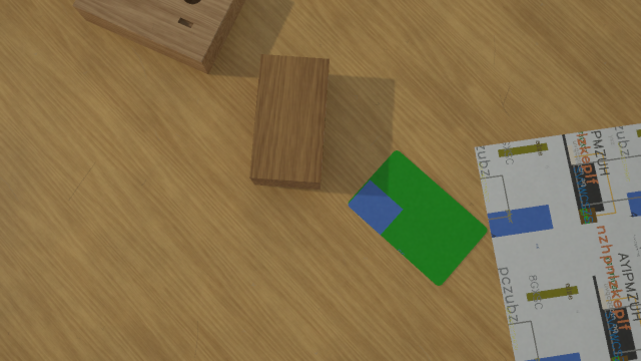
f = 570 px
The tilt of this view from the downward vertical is 9 degrees.
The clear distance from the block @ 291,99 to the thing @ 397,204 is 2.2 cm.
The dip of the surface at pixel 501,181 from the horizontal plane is 0 degrees.
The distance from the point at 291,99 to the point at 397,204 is 10.3 cm.
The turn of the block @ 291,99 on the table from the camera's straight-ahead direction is 2 degrees.
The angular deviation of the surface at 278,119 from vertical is 90 degrees.
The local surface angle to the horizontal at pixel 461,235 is 0 degrees.
